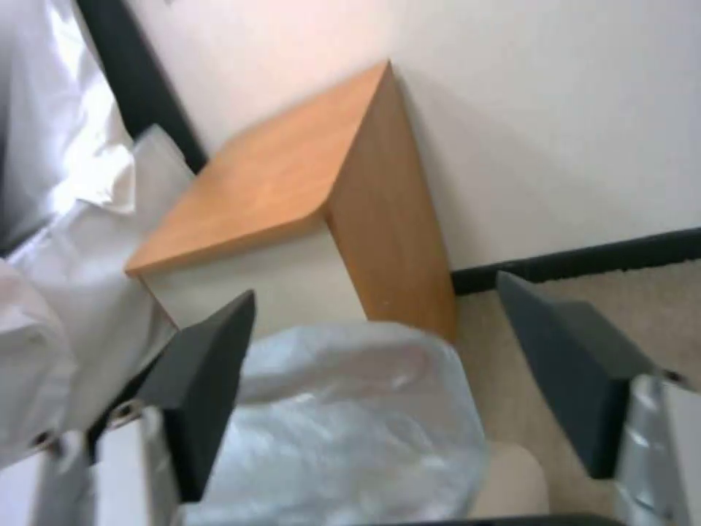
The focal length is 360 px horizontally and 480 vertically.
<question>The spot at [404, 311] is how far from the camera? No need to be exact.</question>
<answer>Maybe 54 cm.</answer>
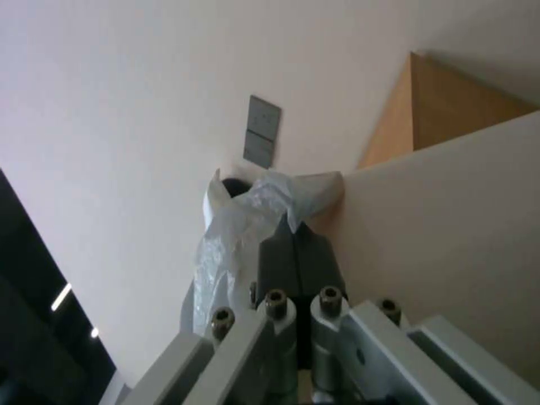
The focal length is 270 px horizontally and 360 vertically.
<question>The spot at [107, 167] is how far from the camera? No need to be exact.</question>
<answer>Maybe 114 cm.</answer>
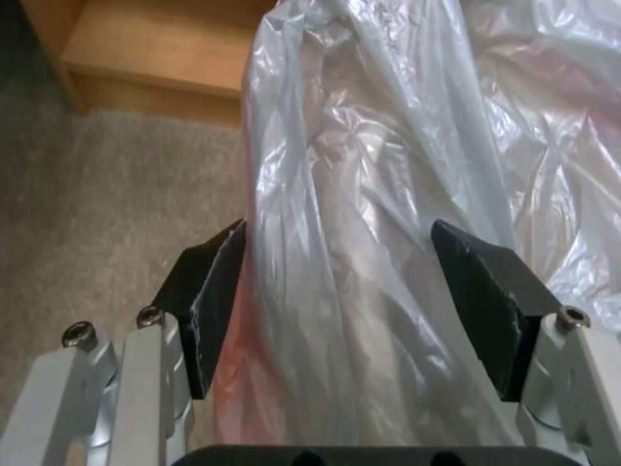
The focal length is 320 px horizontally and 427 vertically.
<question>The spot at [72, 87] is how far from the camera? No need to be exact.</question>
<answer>Maybe 38 cm.</answer>
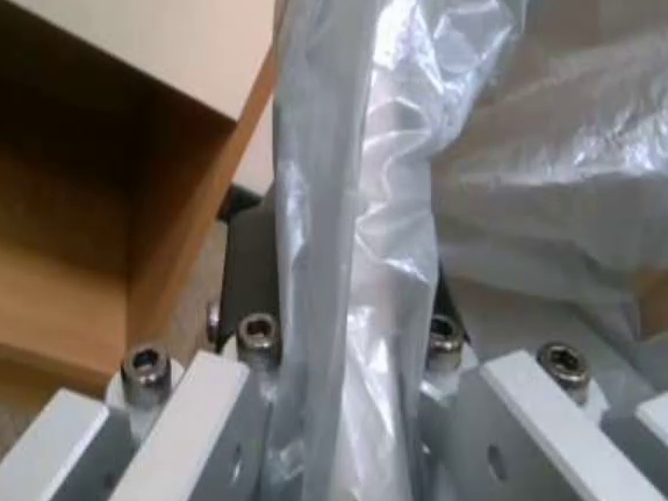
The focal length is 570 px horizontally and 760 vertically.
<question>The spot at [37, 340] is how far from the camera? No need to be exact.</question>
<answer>Maybe 41 cm.</answer>
